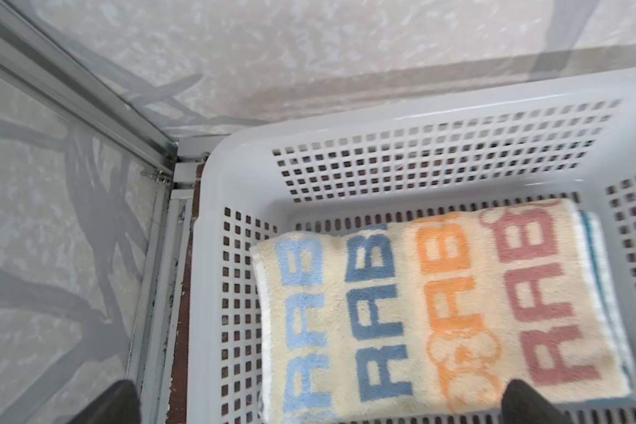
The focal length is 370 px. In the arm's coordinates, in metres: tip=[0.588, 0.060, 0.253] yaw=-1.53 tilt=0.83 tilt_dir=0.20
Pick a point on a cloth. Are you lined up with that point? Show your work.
Cloth: pixel (408, 315)
Where the gripper would land, going straight down: (361, 359)
Error right in the picture ≈ 0.037 m
Error up in the picture ≈ 0.029 m
Picture right, in the arm's axes = (cos(yaw), sin(yaw)) = (cos(-1.53), sin(-1.53)) = (0.041, -0.999)
Picture up, in the arm's axes = (-sin(yaw), cos(yaw)) = (0.999, 0.041)
Move = error right × picture right + error up × picture up = 0.037 × (0.041, -0.999) + 0.029 × (0.999, 0.041) = (0.030, -0.036) m
Target = tip + move = (0.588, 0.060) + (0.030, -0.036) = (0.618, 0.024) m
Distance to move = √(0.030² + (-0.036)²) = 0.047 m
Lined up (within 0.02 m)? 0.047 ≥ 0.02, so no
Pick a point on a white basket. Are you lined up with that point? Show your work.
White basket: pixel (634, 141)
Where the gripper would land, going straight down: (361, 359)
Error right in the picture ≈ 0.206 m
Error up in the picture ≈ 0.139 m
Picture right, in the arm's axes = (cos(yaw), sin(yaw)) = (cos(-1.53), sin(-1.53)) = (0.041, -0.999)
Picture up, in the arm's axes = (-sin(yaw), cos(yaw)) = (0.999, 0.041)
Move = error right × picture right + error up × picture up = 0.206 × (0.041, -0.999) + 0.139 × (0.999, 0.041) = (0.147, -0.200) m
Target = tip + move = (0.588, 0.060) + (0.147, -0.200) = (0.735, -0.140) m
Distance to move = √(0.147² + (-0.200)²) = 0.248 m
Lined up (within 0.02 m)? 0.248 ≥ 0.02, so no
